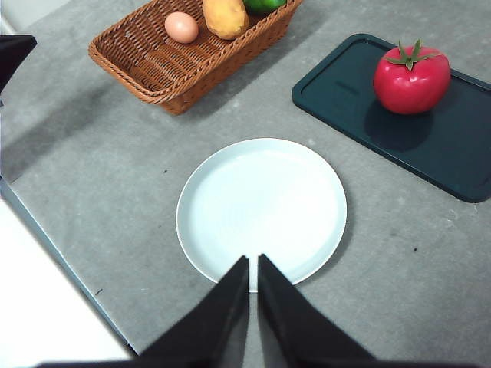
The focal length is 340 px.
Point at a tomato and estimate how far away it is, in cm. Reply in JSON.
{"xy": [412, 79], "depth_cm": 37.6}
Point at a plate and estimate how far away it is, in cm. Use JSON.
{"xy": [261, 208], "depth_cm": 39.0}
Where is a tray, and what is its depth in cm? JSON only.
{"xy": [430, 146], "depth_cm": 39.7}
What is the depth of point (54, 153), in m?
0.484
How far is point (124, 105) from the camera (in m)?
0.515
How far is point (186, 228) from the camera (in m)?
0.380
